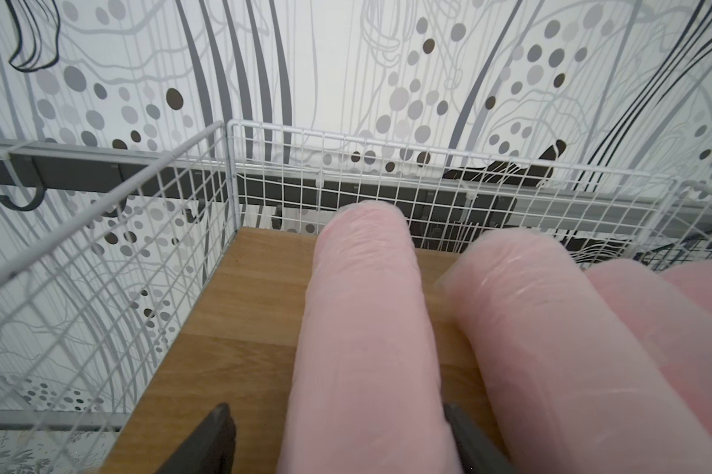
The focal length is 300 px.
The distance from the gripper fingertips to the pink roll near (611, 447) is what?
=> 7.2 cm away.
